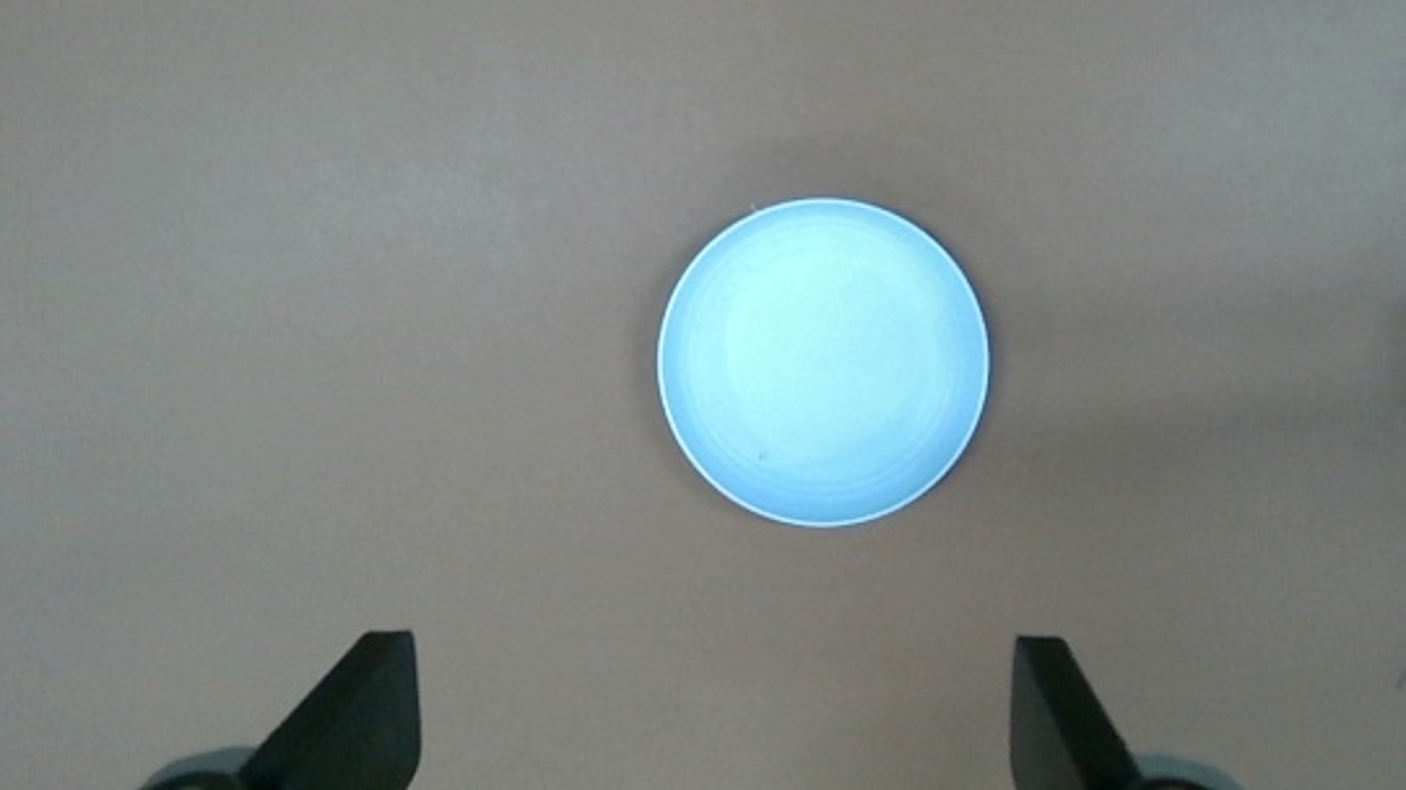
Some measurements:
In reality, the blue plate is 202 mm wide.
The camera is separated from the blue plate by 626 mm.
